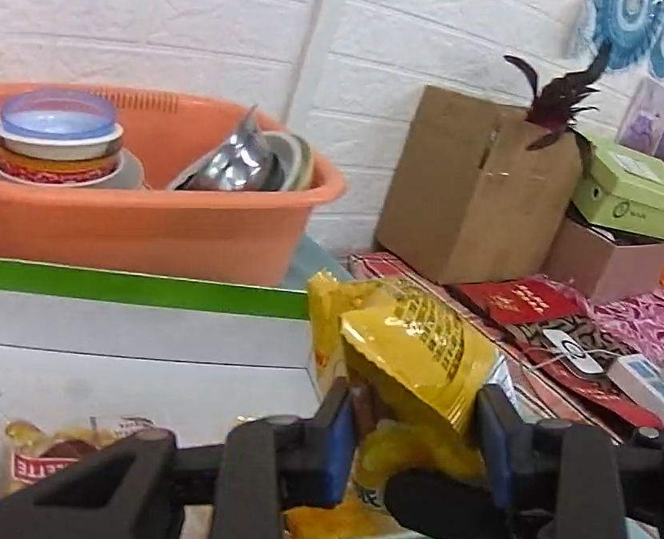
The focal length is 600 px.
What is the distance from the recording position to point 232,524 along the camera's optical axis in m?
0.072

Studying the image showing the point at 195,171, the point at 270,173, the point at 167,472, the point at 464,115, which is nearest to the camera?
the point at 167,472

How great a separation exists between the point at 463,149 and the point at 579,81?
0.198 metres

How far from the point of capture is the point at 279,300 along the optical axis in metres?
0.412

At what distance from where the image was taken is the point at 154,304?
1.270 ft

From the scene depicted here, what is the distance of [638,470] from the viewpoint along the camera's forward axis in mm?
89

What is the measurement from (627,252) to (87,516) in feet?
3.195

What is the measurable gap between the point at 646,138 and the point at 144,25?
46.50 inches

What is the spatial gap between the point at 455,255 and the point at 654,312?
1.500 feet

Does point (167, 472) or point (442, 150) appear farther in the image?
point (442, 150)

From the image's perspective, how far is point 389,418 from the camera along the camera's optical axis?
0.476ft

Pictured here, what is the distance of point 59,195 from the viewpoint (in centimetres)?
33.5

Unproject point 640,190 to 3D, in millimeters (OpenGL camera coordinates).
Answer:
(500, 130, -872)

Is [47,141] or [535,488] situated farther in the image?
[47,141]

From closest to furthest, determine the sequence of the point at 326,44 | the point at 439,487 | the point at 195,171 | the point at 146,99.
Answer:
the point at 439,487 < the point at 195,171 < the point at 146,99 < the point at 326,44

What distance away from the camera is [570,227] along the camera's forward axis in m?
0.913

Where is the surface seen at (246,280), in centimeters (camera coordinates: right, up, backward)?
(-6.9, -0.9, -47.7)

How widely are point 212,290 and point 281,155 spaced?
16.8 centimetres

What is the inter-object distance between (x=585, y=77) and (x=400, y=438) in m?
0.757

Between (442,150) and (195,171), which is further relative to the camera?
(442,150)

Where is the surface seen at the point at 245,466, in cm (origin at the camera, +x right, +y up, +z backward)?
(-1.4, -3.0, -8.8)

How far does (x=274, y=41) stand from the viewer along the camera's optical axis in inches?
25.71

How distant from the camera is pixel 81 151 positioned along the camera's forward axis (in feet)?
1.338
